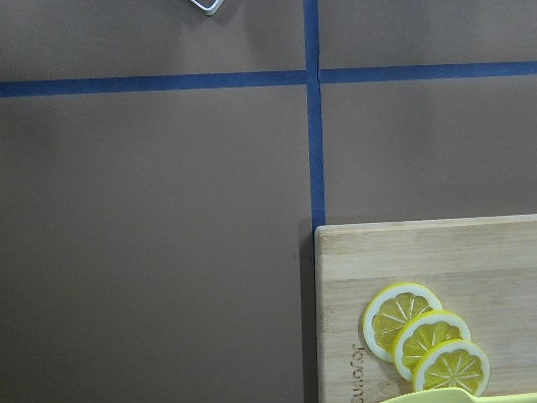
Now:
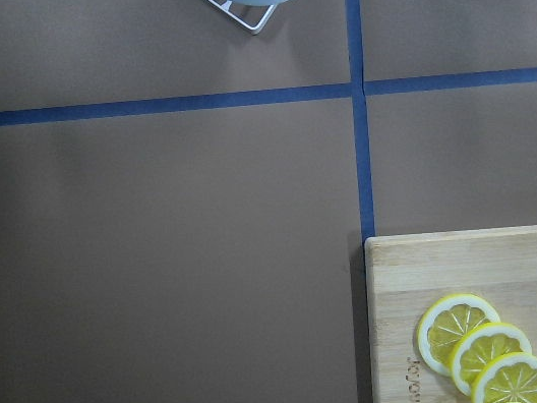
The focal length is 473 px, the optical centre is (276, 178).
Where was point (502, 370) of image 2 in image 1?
[442, 357]
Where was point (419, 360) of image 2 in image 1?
[364, 347]
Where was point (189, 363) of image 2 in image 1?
[135, 349]
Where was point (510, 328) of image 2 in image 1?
[451, 316]
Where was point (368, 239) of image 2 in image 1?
[318, 228]
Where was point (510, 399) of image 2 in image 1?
[448, 384]
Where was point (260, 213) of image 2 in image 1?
[211, 199]
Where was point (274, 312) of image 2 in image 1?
[222, 299]
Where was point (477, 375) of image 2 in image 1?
[418, 361]
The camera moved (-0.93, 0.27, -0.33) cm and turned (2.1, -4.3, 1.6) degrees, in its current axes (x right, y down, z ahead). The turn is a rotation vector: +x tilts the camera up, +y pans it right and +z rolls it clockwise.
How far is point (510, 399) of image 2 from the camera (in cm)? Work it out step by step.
Same point in image 1: (448, 384)
Lens distortion: small
Without the rotation = (448, 384) rotated by (-2.1, 4.3, -1.6) degrees = (499, 406)
Disparity in x = 499 - 510 = -11 px
Pixels from centre = 499 - 276 = 223 px
Depth = (focal length * move right - pixels from centre * move ahead) / disparity = (473 * (-0.93) - 223 * (-0.33)) / (-11) = (-439.89 - (-73.59)) / (-11) = -366.3 / (-11) = 33.3 cm
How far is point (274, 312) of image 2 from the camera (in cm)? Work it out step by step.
Same point in image 1: (222, 299)
Lens distortion: small
Without the rotation = (222, 299) rotated by (-2.1, 4.3, -1.6) degrees = (261, 318)
Disparity in x = 261 - 274 = -13 px
Pixels from centre = 261 - 276 = -15 px
Depth = (focal length * move right - pixels from centre * move ahead) / disparity = (473 * (-0.93) - (-15) * (-0.33)) / (-13) = (-439.89 - 4.95) / (-13) = -444.84 / (-13) = 34.2 cm
